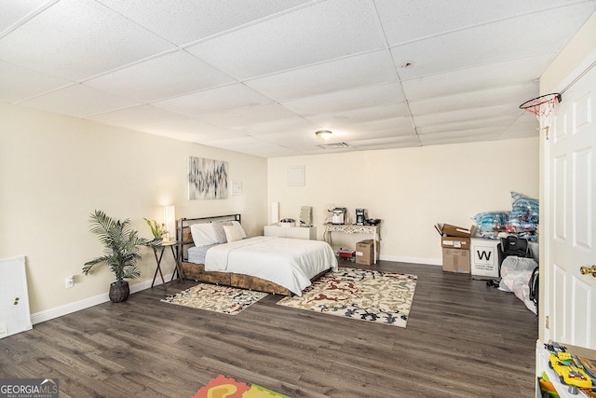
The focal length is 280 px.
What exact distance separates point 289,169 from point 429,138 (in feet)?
11.7

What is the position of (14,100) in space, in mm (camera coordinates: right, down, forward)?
(-3069, -1068, 2977)

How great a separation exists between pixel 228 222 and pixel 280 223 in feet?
5.39

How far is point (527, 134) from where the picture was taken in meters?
4.88

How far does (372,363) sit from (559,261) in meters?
1.69

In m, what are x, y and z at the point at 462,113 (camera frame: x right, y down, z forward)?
(2.13, -1.11, 3.56)

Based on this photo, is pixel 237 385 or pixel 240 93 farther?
pixel 240 93

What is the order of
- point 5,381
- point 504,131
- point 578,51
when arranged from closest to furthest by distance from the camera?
point 578,51 → point 5,381 → point 504,131

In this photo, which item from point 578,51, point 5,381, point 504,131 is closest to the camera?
point 578,51

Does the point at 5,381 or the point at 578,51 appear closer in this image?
the point at 578,51

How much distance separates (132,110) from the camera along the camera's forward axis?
11.0ft

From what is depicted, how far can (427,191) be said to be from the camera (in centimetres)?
593

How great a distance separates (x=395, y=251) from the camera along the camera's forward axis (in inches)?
245

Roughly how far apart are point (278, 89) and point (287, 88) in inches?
3.4

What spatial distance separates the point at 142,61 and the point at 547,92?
3.37 m

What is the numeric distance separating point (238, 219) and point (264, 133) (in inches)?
104

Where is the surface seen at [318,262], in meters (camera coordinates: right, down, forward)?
(0.37, 1.12, 4.85)

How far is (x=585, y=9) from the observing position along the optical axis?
1.59 m

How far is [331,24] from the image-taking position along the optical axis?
1716 mm

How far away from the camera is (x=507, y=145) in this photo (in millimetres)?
5273

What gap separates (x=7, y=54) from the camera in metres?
2.03

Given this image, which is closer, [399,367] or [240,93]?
[399,367]

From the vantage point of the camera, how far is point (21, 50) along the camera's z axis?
1983 millimetres
